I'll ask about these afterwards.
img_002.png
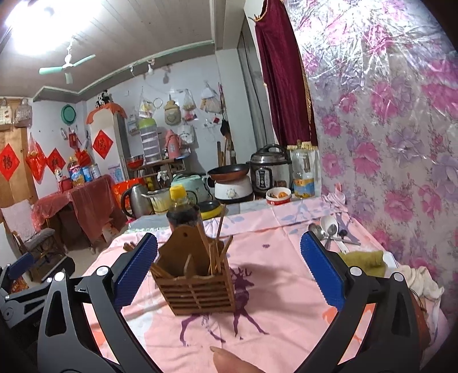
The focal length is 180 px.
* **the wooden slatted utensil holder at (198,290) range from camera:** 0.3 m
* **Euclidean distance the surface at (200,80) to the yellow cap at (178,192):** 2.4 m
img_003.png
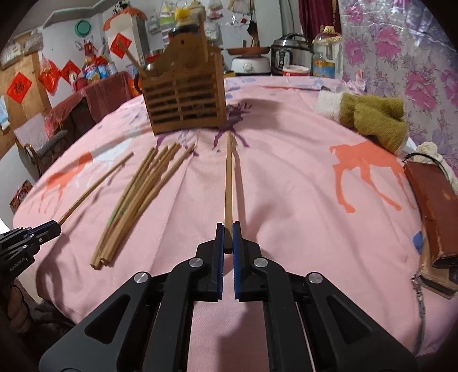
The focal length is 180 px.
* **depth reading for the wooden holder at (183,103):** 0.3 m
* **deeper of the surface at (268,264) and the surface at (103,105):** the surface at (103,105)
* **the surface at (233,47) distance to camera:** 1.9 m
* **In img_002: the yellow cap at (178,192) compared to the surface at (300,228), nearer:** the yellow cap at (178,192)
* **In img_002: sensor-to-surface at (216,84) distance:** 2.3 m
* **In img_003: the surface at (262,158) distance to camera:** 0.2 m
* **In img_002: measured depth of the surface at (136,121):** 2.3 m
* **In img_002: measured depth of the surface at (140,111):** 2.3 m
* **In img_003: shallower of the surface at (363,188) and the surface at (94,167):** the surface at (363,188)
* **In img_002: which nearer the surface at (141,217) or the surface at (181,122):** the surface at (141,217)
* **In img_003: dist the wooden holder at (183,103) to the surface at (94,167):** 0.2 m
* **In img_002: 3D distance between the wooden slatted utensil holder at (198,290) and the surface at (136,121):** 2.7 m
